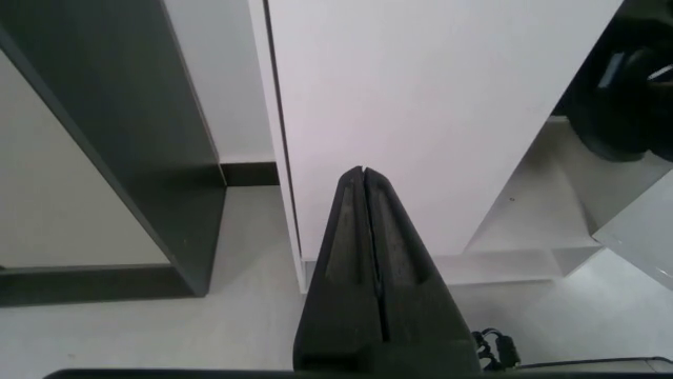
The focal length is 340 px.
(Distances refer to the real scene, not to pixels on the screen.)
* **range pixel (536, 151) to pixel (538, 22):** 41 centimetres
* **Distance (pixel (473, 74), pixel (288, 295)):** 43 centimetres
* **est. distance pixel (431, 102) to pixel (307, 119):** 9 centimetres
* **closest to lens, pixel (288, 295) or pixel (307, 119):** pixel (307, 119)
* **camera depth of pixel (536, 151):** 56 centimetres
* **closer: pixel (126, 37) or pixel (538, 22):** pixel (538, 22)
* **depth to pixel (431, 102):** 25 centimetres
